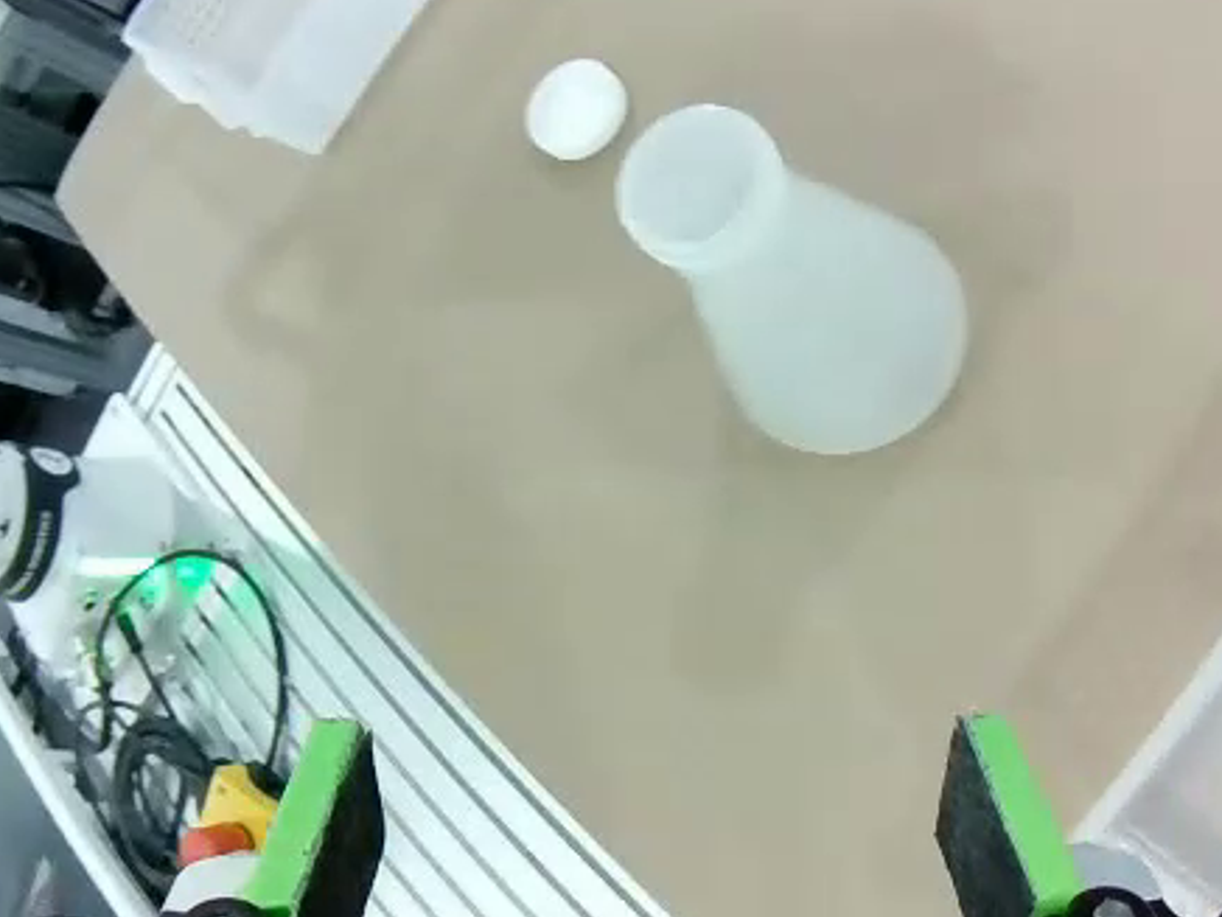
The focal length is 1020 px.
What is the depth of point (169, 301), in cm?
65.4
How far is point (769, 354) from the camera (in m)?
0.339
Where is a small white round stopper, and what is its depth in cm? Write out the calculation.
Position in the image: (573, 105)
Edges: (538, 149), (614, 73)
Size in the image = sqrt((614 - 538)^2 + (149 - 73)^2) = 107 px
Physical size ≈ 5.5 cm
Distance = focal length * physical size / size in the image = 1020 * 5.5 / 107 = 52.4 cm
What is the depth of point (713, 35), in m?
0.484
